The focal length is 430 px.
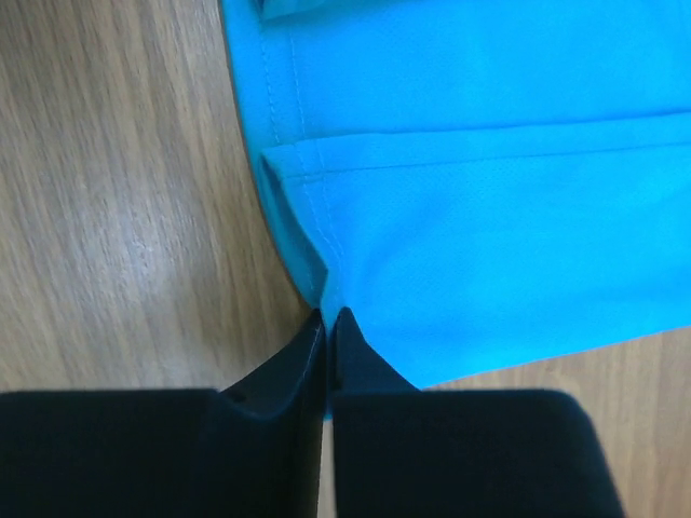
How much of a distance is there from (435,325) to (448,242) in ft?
0.105

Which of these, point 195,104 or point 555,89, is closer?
point 195,104

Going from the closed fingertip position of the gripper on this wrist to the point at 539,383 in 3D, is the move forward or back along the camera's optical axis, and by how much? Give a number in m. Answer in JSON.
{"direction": "forward", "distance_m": 0.037}

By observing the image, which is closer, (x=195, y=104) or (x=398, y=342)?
(x=195, y=104)

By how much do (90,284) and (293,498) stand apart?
10.1 cm

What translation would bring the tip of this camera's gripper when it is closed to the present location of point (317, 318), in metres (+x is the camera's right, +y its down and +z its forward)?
(-0.004, -0.002, -0.016)

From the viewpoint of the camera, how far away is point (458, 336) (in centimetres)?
16.3

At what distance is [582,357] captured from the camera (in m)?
0.188

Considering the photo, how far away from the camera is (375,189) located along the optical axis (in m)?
0.140

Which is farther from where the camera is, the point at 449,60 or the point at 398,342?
the point at 398,342

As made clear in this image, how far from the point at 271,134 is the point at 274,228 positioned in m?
0.029

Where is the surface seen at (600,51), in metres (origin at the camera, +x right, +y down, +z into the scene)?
(0.088, -0.073, 0.145)

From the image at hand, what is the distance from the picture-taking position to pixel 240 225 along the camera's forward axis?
13.8 cm

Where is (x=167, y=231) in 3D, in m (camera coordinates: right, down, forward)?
(-0.057, -0.009, 0.133)

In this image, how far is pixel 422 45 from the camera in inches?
5.16

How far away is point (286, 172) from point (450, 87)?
0.196 feet

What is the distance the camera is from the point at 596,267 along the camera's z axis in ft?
0.556

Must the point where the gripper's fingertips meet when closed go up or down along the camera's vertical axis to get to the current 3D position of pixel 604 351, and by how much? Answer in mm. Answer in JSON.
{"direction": "down", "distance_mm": 21}

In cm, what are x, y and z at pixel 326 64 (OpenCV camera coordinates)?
(-0.7, -5.9, 12.7)

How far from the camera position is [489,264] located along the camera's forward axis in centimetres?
15.8

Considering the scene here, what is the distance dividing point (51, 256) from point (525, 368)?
0.595ft

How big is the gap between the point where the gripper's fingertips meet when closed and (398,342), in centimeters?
2.8

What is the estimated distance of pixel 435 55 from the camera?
5.23 inches

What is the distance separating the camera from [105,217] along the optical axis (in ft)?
0.418

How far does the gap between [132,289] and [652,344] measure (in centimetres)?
22.3
